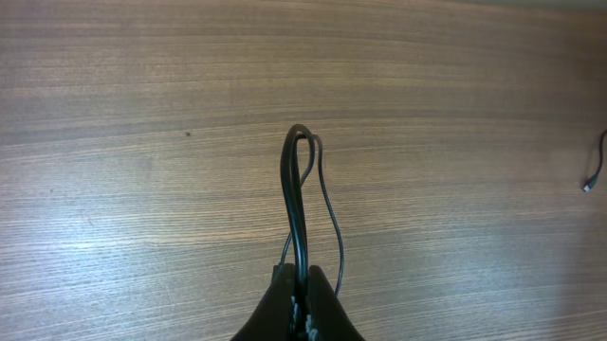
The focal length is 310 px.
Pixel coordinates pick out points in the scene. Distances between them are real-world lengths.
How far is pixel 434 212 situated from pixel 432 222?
0.014 metres

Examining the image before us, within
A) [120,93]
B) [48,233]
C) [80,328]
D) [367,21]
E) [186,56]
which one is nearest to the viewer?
[80,328]

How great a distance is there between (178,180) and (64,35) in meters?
0.243

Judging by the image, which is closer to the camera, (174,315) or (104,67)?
(174,315)

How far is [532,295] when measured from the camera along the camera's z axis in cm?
37.0

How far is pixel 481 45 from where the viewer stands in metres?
0.502

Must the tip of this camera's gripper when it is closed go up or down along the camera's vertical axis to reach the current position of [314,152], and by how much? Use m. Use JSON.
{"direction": "up", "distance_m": 0.057}

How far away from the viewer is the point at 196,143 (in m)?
0.362

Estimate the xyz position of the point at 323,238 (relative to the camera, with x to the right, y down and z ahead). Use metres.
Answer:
(0.022, 0.076, 0.349)

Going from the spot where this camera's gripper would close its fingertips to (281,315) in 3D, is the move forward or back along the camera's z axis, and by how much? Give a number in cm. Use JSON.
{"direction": "back", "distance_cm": 3.3}

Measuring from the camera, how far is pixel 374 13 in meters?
0.484

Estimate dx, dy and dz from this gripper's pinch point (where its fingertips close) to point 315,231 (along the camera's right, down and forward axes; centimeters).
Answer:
(1.4, 3.5, 25.5)

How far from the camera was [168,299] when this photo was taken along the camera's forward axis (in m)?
0.302

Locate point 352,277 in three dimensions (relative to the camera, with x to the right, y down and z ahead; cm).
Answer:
(5.3, 11.7, 34.0)

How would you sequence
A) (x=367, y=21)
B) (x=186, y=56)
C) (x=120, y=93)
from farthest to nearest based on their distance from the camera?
(x=367, y=21), (x=186, y=56), (x=120, y=93)

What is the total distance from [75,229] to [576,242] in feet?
1.983

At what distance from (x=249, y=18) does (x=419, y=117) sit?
0.918 feet

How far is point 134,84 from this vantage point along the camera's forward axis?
14.70 inches

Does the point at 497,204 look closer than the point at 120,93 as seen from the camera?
No

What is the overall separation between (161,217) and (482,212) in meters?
0.389

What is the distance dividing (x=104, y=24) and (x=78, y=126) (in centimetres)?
14.9

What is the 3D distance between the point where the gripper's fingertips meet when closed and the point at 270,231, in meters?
0.251

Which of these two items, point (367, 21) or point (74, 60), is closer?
point (74, 60)

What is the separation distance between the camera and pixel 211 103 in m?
0.382

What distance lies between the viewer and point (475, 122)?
44.5 centimetres

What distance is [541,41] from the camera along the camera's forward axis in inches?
21.03

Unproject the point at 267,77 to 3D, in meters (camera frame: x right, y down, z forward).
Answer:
(-0.048, -0.126, 0.410)
